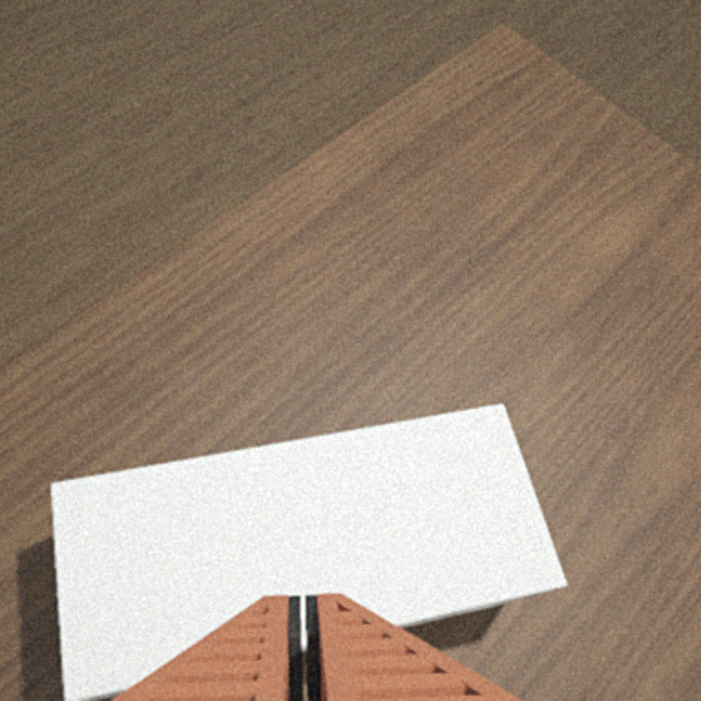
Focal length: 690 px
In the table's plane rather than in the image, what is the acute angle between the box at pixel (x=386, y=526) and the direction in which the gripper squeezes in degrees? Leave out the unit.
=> 10
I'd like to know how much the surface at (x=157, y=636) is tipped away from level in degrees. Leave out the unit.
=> 0
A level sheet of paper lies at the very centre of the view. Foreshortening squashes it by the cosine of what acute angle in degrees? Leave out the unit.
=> 27
